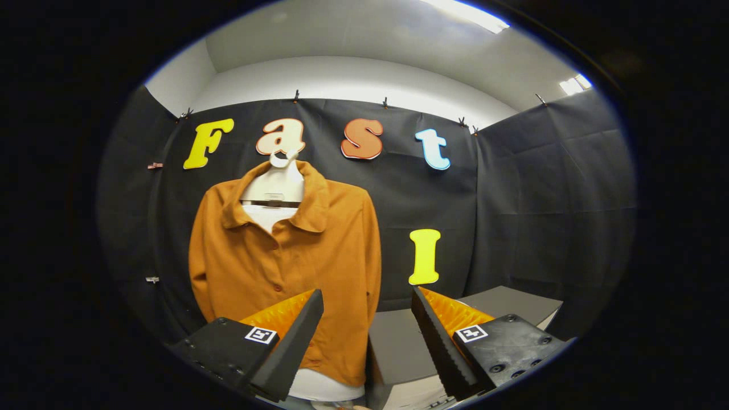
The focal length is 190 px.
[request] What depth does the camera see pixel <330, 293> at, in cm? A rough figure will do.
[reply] 32
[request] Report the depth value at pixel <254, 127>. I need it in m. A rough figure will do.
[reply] 0.79
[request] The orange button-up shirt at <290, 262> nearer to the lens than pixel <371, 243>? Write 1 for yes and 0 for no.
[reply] 1
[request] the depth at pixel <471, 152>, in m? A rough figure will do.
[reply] 1.16
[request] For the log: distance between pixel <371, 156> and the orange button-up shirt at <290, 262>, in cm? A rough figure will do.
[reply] 76
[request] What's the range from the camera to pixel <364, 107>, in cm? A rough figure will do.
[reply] 97
